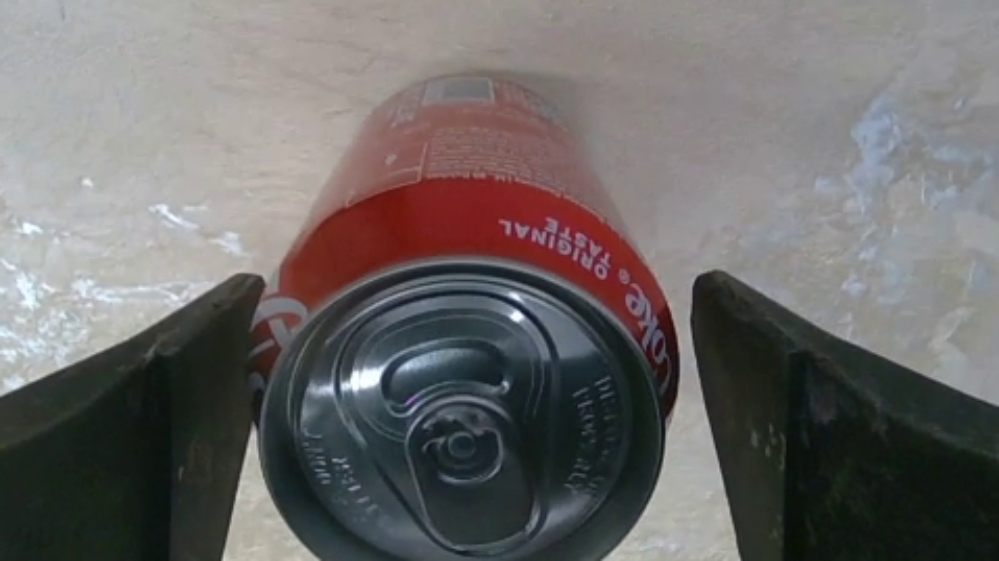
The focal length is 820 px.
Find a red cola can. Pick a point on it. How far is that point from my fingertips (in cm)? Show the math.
Where the fingertips would meet: at (478, 288), depth ≈ 15.0 cm
Red cola can: at (464, 334), depth ≈ 10.4 cm
Ahead = object depth − fingertip depth = 10.4 − 15.0 = -4.6 cm
Right of the fingertips ≈ -0.2 cm
Down from the fingertips ≈ 0.1 cm
Total distance = √(ahead² + right² + down²) = √((-4.6)² + (-0.2)² + 0.1²) = 4.6 cm
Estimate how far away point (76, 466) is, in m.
0.080
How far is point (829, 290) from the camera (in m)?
0.229
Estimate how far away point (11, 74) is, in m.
0.206
